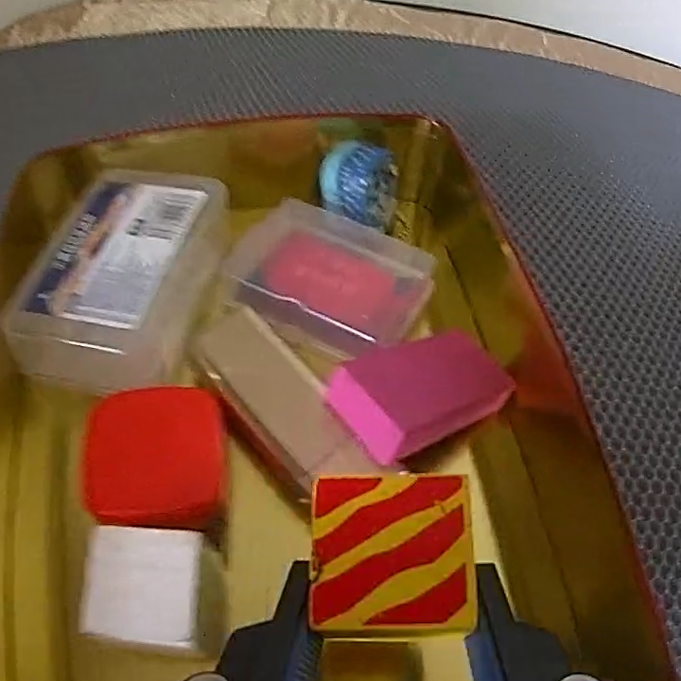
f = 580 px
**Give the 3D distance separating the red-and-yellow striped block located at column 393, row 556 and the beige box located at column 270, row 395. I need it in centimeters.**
8.7 centimeters

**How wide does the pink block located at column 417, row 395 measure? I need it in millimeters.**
33 millimeters

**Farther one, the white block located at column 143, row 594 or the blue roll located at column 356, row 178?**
the blue roll

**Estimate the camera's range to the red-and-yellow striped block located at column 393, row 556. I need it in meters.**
0.100 meters

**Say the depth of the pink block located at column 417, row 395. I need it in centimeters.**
16.6 centimeters

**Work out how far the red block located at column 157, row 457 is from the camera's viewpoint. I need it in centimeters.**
16.1 centimeters

